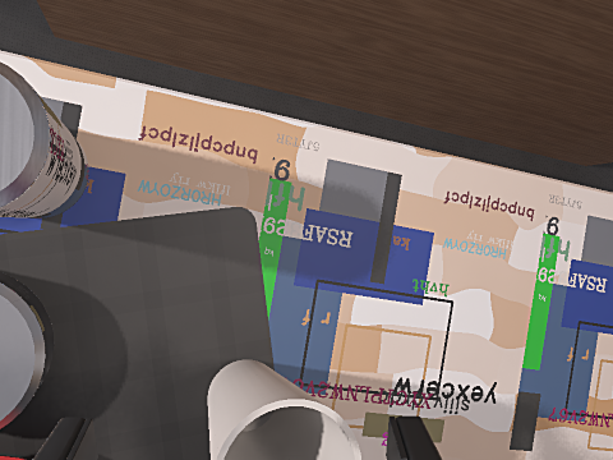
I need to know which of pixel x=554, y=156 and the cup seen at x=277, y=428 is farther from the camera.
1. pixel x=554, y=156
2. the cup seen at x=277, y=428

1

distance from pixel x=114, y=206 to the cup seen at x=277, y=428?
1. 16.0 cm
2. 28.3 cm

1

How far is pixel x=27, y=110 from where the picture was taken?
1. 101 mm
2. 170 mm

2

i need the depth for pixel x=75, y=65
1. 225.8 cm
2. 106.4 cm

2

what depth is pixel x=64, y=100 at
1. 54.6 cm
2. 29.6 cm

2

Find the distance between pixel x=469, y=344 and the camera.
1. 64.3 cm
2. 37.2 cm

2

